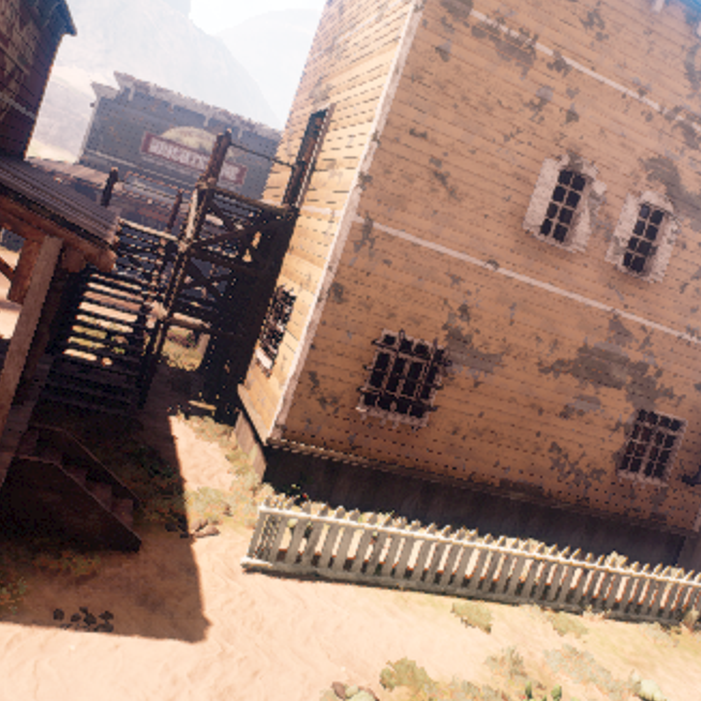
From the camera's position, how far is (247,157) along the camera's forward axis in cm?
3287

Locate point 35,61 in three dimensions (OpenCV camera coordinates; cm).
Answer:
(-600, -559, 1280)

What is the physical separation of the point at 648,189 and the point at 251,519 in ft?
31.6

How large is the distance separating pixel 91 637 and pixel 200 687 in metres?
1.18

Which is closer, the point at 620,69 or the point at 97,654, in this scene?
the point at 97,654

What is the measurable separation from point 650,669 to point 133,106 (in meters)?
30.5

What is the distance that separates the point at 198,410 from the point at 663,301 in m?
10.2

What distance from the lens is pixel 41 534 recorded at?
862 cm

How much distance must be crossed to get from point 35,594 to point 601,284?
10737 millimetres

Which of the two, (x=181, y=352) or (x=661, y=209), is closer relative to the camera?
(x=661, y=209)

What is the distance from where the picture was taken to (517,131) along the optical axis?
39.4 feet

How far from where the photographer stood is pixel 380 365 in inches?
725

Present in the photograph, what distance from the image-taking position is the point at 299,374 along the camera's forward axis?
38.8ft

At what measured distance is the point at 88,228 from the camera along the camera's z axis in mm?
7188

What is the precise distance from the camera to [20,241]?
94.9 feet

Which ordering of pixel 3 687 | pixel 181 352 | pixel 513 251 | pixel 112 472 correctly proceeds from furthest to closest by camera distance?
pixel 181 352 → pixel 513 251 → pixel 112 472 → pixel 3 687

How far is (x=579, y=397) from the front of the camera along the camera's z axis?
1374 cm

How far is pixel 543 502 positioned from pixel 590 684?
476 centimetres

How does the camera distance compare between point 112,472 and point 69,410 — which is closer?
point 112,472

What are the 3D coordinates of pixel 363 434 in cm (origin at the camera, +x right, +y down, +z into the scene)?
(26, 141, 1249)

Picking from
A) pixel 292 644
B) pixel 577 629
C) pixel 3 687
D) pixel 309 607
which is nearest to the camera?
pixel 3 687

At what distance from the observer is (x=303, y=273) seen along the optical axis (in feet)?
42.1

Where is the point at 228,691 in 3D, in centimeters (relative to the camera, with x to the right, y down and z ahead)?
(-116, 323, 701)
